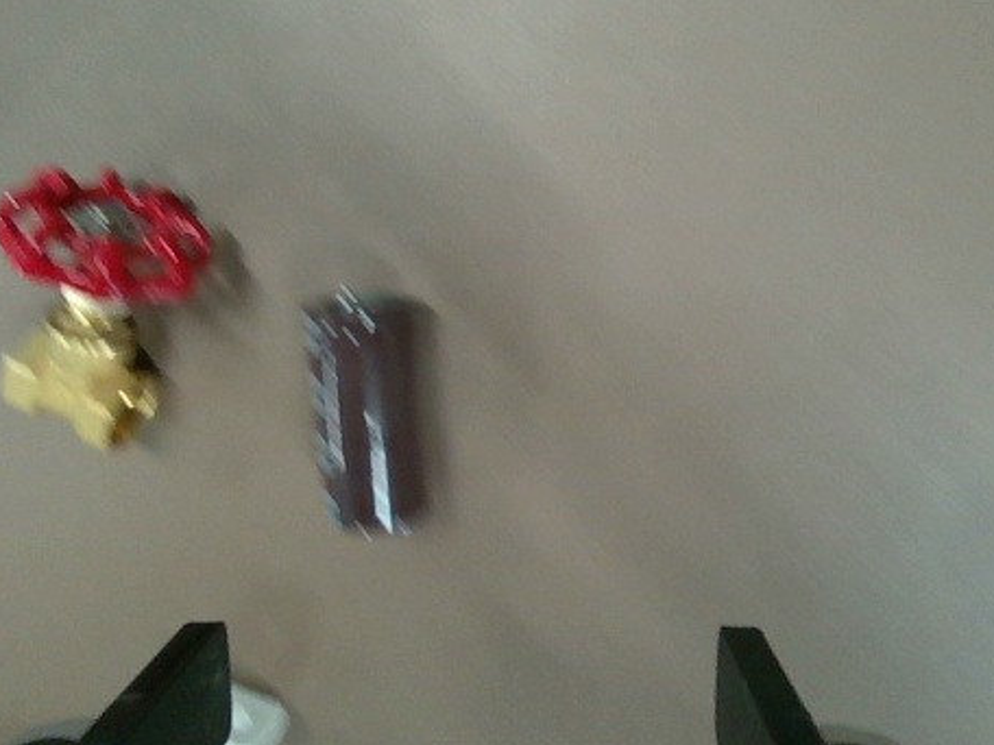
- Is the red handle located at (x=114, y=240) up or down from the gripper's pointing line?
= up
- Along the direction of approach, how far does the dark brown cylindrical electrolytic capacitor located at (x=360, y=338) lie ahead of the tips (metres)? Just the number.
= 0.062
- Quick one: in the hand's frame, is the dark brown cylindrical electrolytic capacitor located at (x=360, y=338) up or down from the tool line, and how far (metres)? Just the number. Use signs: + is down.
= -0.061
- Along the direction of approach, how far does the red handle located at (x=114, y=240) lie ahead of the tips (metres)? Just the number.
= 0.051
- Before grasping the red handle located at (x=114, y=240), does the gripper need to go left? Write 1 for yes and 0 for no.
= 1
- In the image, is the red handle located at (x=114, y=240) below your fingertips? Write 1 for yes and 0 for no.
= 0
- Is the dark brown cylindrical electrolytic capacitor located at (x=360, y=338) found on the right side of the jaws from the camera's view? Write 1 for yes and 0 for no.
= 0
